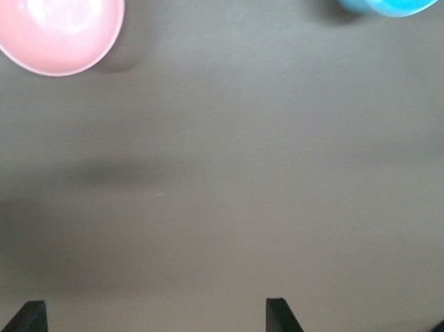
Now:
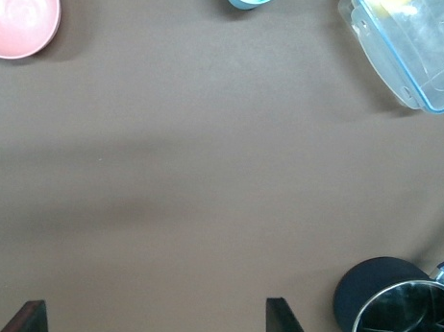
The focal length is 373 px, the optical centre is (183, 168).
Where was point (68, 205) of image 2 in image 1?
[118, 244]
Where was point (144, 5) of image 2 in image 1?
[227, 1]
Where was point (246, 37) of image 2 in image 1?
[356, 48]
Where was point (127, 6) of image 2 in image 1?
[204, 2]
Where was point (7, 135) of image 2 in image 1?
[44, 162]
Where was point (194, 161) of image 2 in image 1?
[274, 198]
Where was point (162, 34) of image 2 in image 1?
[249, 40]
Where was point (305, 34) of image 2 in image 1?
[432, 45]
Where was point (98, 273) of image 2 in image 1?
[150, 318]
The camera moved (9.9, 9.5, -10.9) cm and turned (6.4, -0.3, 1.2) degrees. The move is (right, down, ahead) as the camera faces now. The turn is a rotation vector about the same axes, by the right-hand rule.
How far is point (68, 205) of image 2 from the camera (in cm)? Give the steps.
Same point in image 1: (118, 244)
Lens distortion: small
With the camera's turn undone = (118, 244) rotated by (-6.4, 0.3, -1.2) degrees = (120, 290)
Parallax in y = 290 - 205 = 85 px
Pixels from centre = 290 - 168 = 122 px
Depth = (focal length * move down - pixels from centre * move ahead) / parallax = (373 * 9.5 - 122 * (-10.9)) / 85 = (3543.5 - (-1329.8)) / 85 = 4873.3 / 85 = 57.3 cm
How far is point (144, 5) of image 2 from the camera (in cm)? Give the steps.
Same point in image 1: (227, 1)
Lens distortion: small
With the camera's turn undone = (227, 1) rotated by (-6.4, 0.3, -1.2) degrees = (224, 48)
Parallax in x = 224 - 144 = 80 px
Pixels from centre = 224 - 183 = 41 px
Depth = (focal length * move right - pixels from centre * move ahead) / parallax = (373 * 9.9 - 41 * (-10.9)) / 80 = (3692.7 - (-446.9)) / 80 = 4139.6 / 80 = 51.7 cm
